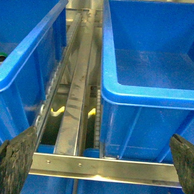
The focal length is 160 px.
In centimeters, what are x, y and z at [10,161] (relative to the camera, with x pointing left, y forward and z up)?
(3.9, 7.0, -2.9)

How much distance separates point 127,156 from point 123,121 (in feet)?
0.355

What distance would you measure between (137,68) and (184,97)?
15.39 inches

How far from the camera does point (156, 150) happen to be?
26.9cm

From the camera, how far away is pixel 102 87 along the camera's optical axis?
0.179m

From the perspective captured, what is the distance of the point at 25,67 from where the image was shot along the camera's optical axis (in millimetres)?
238

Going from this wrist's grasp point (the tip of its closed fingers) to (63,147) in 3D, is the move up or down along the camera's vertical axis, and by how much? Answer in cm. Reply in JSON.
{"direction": "down", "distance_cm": 6.7}

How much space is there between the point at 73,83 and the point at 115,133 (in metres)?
0.233

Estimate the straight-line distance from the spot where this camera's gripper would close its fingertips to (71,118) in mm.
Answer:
238

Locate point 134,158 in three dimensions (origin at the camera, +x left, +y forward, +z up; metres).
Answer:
(-0.068, 0.294, -0.112)

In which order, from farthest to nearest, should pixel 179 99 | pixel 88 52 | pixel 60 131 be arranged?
pixel 88 52 > pixel 60 131 > pixel 179 99

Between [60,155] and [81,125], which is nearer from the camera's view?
[60,155]

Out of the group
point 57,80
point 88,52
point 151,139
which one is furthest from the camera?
point 88,52

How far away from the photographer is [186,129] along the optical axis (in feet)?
0.672

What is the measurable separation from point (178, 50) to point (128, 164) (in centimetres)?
52.6

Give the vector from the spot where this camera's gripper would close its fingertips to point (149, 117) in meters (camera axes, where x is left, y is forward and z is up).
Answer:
(-0.061, 0.099, -0.003)

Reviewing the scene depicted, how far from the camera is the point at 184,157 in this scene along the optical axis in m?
0.088

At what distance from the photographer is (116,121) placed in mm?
212

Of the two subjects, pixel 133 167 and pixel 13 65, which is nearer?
pixel 13 65

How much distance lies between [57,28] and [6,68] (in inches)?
11.70

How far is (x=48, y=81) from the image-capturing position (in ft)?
1.385

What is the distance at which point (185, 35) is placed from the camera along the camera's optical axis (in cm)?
58.8

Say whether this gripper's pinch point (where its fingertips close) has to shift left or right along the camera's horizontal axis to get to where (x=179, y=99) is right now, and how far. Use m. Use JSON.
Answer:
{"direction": "right", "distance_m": 0.081}

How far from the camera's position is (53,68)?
0.464 meters

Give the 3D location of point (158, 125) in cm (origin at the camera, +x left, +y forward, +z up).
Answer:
(-8.0, 21.3, -3.8)
